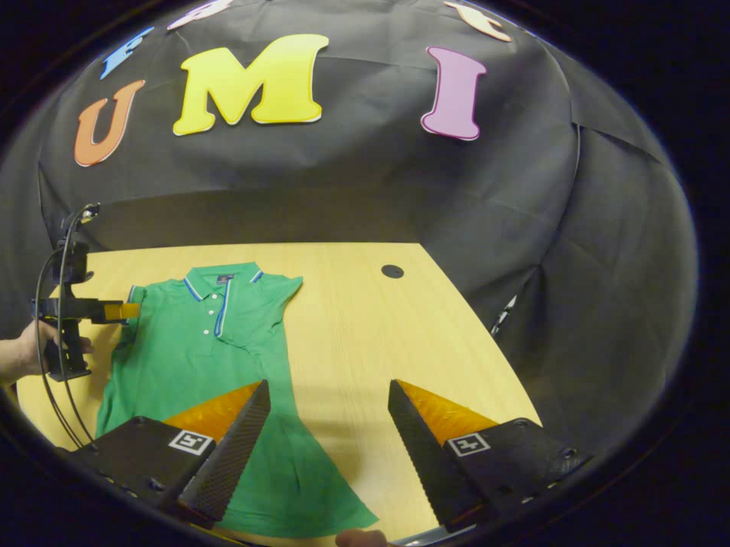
distance from the spot at x=407, y=202 to the shirt at x=201, y=343 (meters)? roughly 0.559 m
From the camera's point of view, how much farther is the spot at x=235, y=349 than the spot at x=284, y=425 (meters)? roughly 0.081 m
Quick one: the shirt at x=201, y=343 or the spot at x=407, y=202, which is farther out from the camera? the spot at x=407, y=202
Depth reading at the spot at x=352, y=363 (meters)? roughly 0.344 m
how far is it the spot at x=322, y=154 to the spot at x=284, y=425
(Unit: meters) roughly 0.545 m
Give me the range from the camera to the spot at x=322, y=154. (Unit: meters) roughly 0.447 m
How far off is the spot at x=387, y=362 from the spot at x=277, y=198 (meters)? roughly 0.444 m
